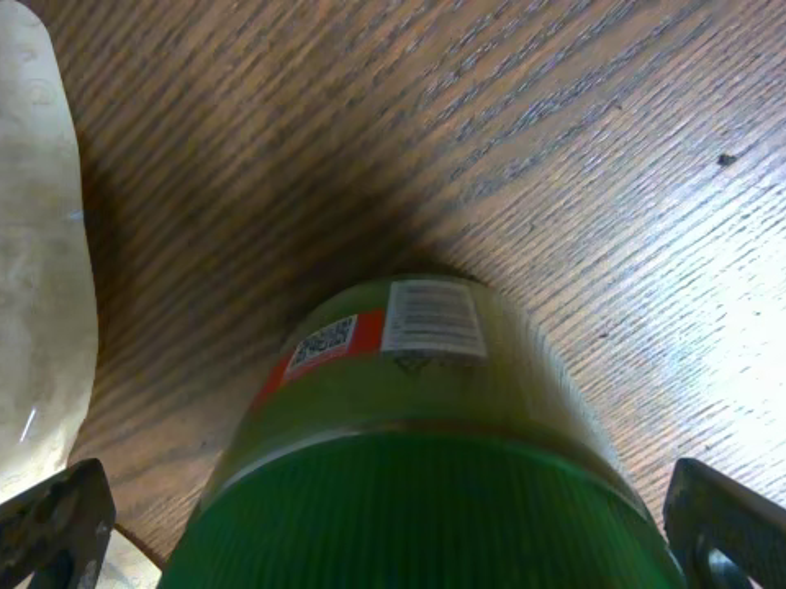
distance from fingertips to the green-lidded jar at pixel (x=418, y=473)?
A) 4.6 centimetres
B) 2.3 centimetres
A
